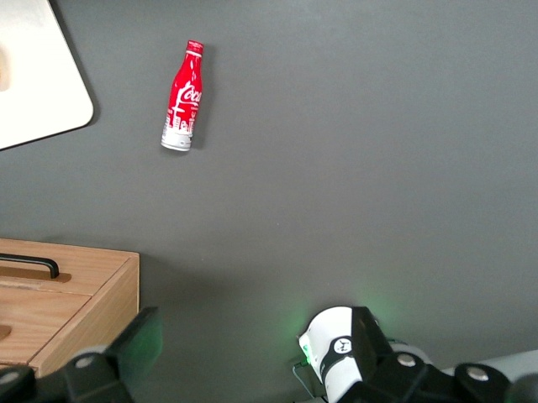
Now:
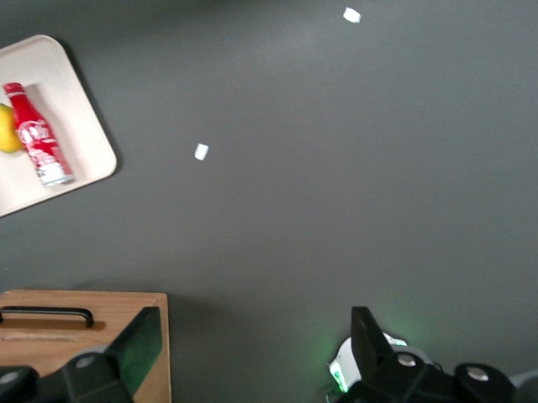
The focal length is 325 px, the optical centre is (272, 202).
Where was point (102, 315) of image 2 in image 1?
[69, 267]
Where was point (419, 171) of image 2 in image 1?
[407, 149]
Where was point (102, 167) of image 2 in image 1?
[79, 117]
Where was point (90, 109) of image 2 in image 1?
[67, 51]
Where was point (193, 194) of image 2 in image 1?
[173, 152]
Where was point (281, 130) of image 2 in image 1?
[268, 93]
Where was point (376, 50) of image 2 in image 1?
[374, 16]
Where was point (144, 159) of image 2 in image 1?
[123, 110]
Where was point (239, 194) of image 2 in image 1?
[220, 156]
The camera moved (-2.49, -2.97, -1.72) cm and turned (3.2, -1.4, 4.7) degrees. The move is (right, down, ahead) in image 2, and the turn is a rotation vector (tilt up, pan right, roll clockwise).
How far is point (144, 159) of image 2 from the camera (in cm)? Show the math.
In image 1: (123, 110)
Lens distortion: small
With the camera's turn undone = (123, 110) rotated by (-3.2, 1.4, -4.7) degrees = (128, 142)
Shift in y = 142 - 159 = -17 px
Pixels from centre = 142 - 202 = -60 px
Depth = (focal length × move down - pixels from centre × move ahead) / shift = (325 × (-2.97) - (-60) × (-1.72)) / (-17) = (-965.25 - 103.2) / (-17) = -1068.45 / (-17) = 62.9 cm
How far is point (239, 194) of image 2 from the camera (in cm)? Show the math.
In image 1: (220, 156)
Lens distortion: small
With the camera's turn undone = (220, 156) rotated by (-3.2, 1.4, -4.7) degrees = (226, 179)
Shift in y = 179 - 194 = -15 px
Pixels from centre = 179 - 202 = -23 px
Depth = (focal length × move down - pixels from centre × move ahead) / shift = (325 × (-2.97) - (-23) × (-1.72)) / (-15) = (-965.25 - 39.56) / (-15) = -1004.81 / (-15) = 67.0 cm
